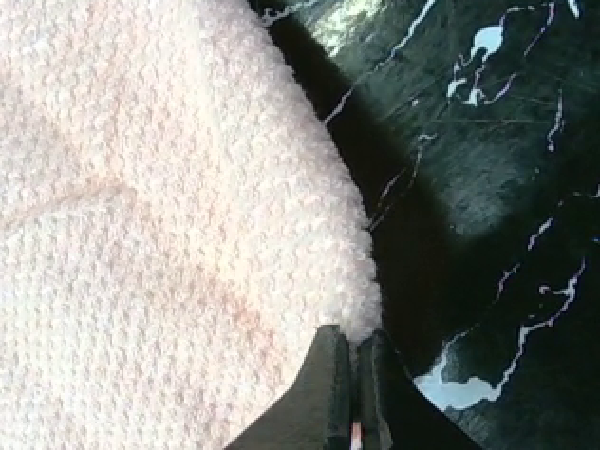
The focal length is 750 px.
The real-world distance between the spot at pixel (454, 12) and the spot at pixel (23, 18) is approximately 4.6 inches.
A string stretched from the spot at pixel (321, 59) to the spot at pixel (194, 329) would measure 3.0 inches.
The distance between the lens and the spot at pixel (454, 12) is 6.5 inches.
The distance of the spot at pixel (19, 430) from the spot at pixel (464, 426) is about 5.1 inches.
The camera sees the spot at pixel (23, 18) at a depth of 8.1 inches.
The photo places the spot at pixel (194, 329) at a depth of 7.6 inches.
